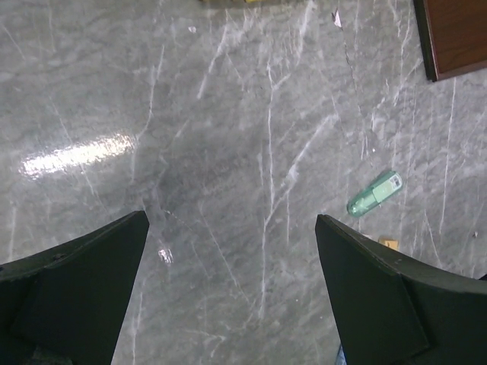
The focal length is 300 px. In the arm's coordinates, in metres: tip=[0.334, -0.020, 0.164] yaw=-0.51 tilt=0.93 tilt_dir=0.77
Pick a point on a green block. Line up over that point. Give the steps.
Green block: pixel (374, 193)
Spot straight below the gripper: (181, 201)
Offset right in the picture ≈ 0.234 m
Offset up in the picture ≈ 0.006 m
Picture right, in the arm's axes = (cos(yaw), sin(yaw)) = (cos(-0.51), sin(-0.51)) = (0.873, -0.488)
Picture up, in the arm's axes = (-sin(yaw), cos(yaw)) = (0.488, 0.873)
Move = offset right × picture right + offset up × picture up = 0.234 × (0.873, -0.488) + 0.006 × (0.488, 0.873) = (0.207, -0.109) m
Goal = tip + move = (0.334, -0.020) + (0.207, -0.109) = (0.541, -0.129) m
Length of the move = √(0.207² + (-0.109)²) = 0.234 m
Lined up already (within 0.02 m)? 0.234 ≥ 0.02, so no
